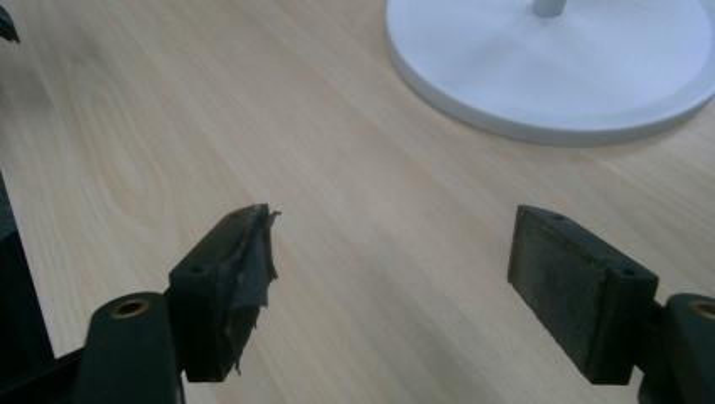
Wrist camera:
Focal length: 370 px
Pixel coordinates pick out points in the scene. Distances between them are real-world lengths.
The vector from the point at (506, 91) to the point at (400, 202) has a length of 9.0 cm.
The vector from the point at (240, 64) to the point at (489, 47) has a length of 16.2 cm.
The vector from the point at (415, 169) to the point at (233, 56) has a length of 15.5 cm.
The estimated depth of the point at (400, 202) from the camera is 18.6 cm.
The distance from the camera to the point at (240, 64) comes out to 24.8 cm.
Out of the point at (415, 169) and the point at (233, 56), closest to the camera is the point at (415, 169).
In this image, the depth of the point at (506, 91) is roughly 20.4 cm.
